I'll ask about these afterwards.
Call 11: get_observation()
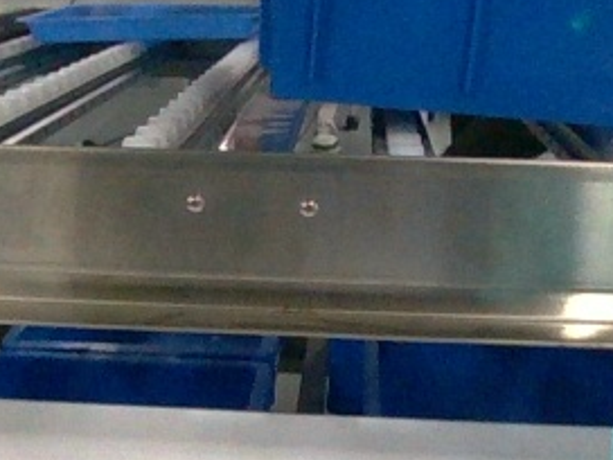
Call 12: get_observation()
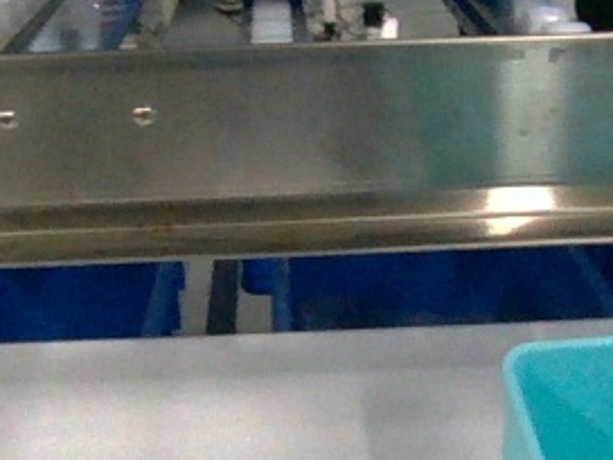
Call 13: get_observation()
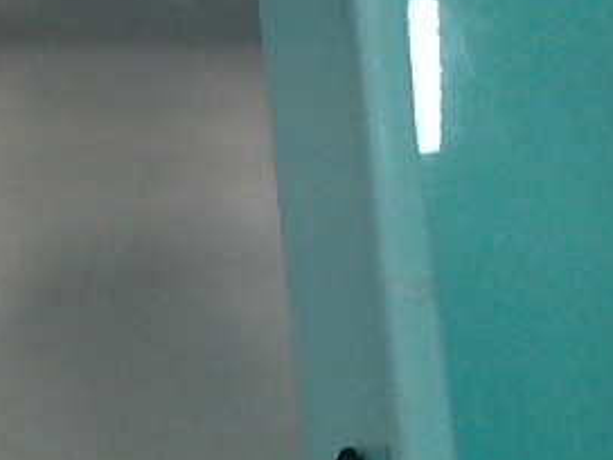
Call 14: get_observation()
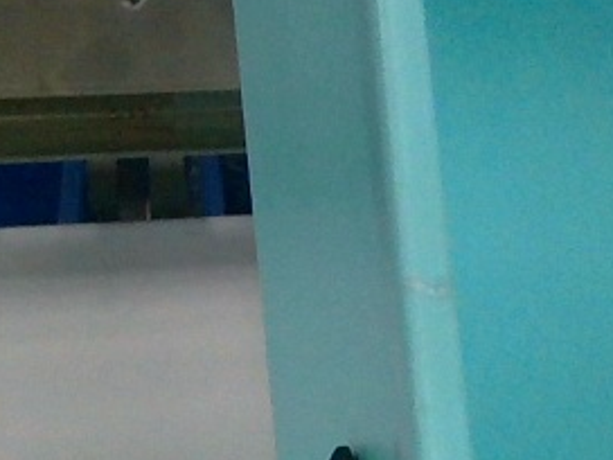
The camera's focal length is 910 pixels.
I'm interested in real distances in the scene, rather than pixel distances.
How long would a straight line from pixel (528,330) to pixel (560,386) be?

1.2 centimeters

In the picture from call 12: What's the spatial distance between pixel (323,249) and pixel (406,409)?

9.5 centimeters

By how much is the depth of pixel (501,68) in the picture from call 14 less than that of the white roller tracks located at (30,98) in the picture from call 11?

59.8 centimeters

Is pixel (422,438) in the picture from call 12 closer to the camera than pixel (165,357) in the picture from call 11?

yes

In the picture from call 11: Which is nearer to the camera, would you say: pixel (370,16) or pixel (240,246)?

pixel (240,246)

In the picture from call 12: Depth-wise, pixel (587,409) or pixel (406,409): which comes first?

pixel (587,409)

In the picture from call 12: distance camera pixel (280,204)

42.3 centimeters

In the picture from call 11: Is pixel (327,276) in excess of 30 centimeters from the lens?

yes

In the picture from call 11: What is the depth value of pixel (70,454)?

53.1 centimeters

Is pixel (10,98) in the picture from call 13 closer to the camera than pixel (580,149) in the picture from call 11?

yes

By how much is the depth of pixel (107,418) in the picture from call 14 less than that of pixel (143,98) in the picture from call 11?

52.8 centimeters

